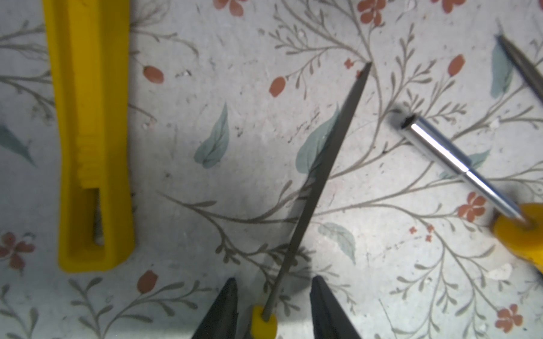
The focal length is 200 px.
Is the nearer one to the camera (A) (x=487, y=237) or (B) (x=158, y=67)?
(B) (x=158, y=67)

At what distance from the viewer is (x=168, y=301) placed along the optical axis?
0.095 meters

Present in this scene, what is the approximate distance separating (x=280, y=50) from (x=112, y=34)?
5.9cm

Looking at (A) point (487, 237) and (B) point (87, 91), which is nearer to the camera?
(B) point (87, 91)

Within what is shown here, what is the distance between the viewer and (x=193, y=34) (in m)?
0.081

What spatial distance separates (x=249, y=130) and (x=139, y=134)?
0.045m

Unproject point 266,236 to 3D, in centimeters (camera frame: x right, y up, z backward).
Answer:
(-0.2, -3.0, -9.5)

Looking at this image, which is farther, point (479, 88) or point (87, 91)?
point (479, 88)

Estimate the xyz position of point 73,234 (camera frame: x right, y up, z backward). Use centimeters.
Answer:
(-7.5, -2.3, -7.7)

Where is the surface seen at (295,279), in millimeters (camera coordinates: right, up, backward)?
(12, -51, -99)

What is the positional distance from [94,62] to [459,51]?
5.75 inches

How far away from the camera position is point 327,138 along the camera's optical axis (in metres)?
0.091

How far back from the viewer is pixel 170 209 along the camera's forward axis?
0.089 metres

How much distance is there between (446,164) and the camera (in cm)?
8.7

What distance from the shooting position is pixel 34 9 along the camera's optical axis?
0.075 m

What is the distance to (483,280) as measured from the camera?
11.0 centimetres

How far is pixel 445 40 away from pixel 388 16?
0.029m

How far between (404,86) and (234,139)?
80 mm

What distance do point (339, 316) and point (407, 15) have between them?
0.117 meters

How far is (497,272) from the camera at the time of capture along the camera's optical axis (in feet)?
0.361

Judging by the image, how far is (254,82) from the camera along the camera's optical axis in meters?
0.085
